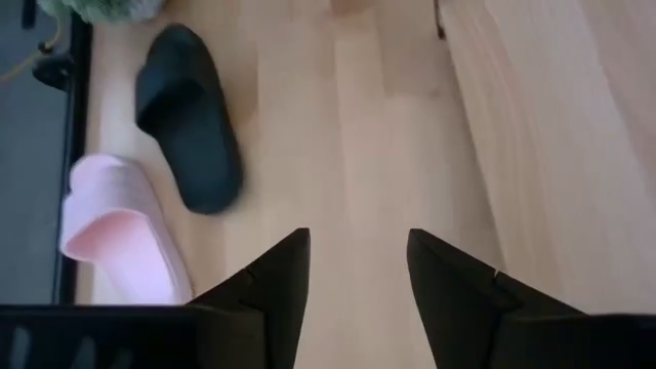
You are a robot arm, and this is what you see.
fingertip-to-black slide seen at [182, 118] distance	328 mm
